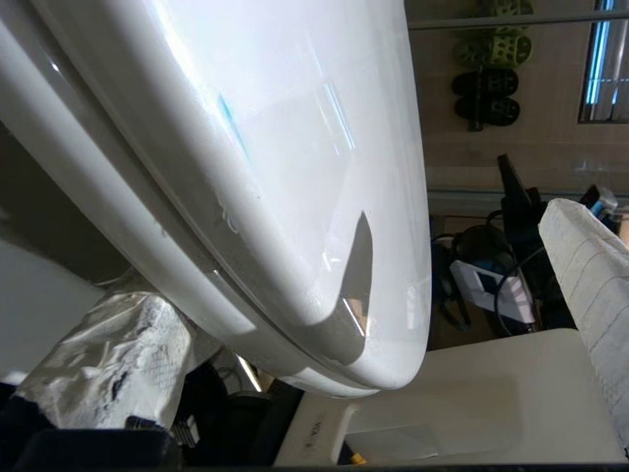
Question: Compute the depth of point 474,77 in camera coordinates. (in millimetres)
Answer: 1444 mm.

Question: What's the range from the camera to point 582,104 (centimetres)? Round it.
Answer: 136 cm.

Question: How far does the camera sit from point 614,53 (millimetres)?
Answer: 1309 mm.

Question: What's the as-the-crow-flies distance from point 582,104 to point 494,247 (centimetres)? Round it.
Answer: 115 cm.

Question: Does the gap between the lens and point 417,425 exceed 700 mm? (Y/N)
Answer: N.

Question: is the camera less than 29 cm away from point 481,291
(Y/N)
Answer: N.

